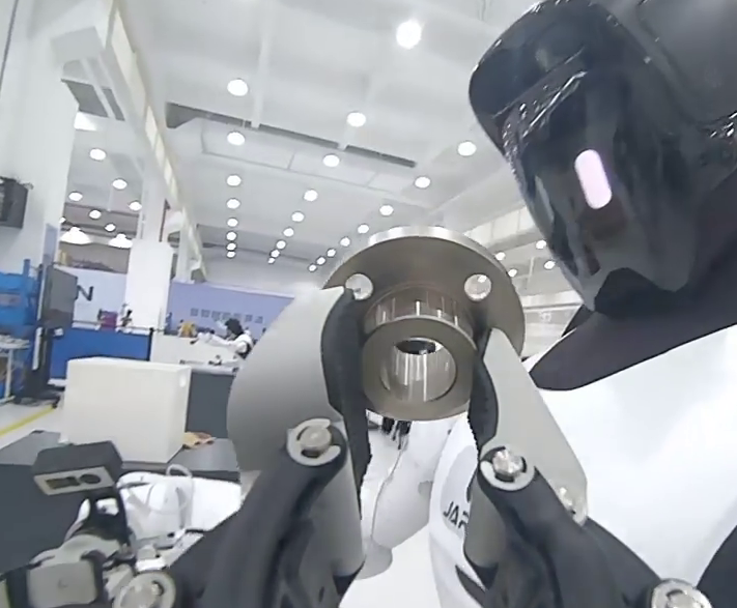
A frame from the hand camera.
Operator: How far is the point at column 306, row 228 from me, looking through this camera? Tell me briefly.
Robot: 8.55 m from the camera.
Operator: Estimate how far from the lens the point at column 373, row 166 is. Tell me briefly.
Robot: Maybe 8.31 m.
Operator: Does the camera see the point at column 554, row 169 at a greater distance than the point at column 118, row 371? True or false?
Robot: false
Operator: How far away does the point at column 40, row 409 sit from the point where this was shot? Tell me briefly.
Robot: Maybe 6.09 m.
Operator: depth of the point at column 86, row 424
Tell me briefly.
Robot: About 1.25 m.
